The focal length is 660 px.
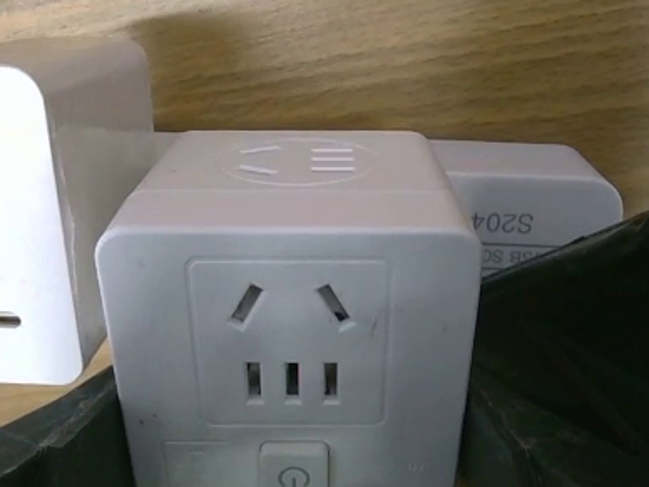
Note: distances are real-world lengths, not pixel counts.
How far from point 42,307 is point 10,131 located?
0.03 meters

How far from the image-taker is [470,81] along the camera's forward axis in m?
0.18

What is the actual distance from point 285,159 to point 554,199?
71 millimetres

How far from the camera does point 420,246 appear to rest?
98 mm

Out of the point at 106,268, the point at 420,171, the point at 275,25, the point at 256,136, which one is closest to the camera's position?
the point at 106,268

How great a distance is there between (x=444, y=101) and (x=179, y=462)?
0.390ft

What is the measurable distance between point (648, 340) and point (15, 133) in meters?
0.12

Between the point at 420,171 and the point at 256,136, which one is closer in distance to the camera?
the point at 420,171

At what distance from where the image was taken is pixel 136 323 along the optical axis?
0.10m

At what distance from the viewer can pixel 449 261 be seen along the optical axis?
0.324 feet

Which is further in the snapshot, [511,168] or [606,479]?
[511,168]

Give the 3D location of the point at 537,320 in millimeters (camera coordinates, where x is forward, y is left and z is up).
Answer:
(142, -47, -17)

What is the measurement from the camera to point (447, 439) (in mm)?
110

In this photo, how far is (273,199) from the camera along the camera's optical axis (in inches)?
4.22

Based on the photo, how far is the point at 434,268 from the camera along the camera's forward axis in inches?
3.90

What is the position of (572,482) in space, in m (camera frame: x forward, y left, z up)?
(0.072, -0.028, -0.027)

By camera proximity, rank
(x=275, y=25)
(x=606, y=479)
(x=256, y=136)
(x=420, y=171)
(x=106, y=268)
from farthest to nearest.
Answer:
(x=275, y=25) → (x=256, y=136) → (x=420, y=171) → (x=106, y=268) → (x=606, y=479)

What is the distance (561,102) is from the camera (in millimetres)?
179

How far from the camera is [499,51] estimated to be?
176 mm

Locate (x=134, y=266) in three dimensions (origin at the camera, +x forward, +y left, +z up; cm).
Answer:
(9.8, 2.8, -0.4)

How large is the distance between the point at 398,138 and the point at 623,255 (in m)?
0.05

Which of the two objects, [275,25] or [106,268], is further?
[275,25]

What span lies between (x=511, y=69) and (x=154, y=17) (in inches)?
3.78
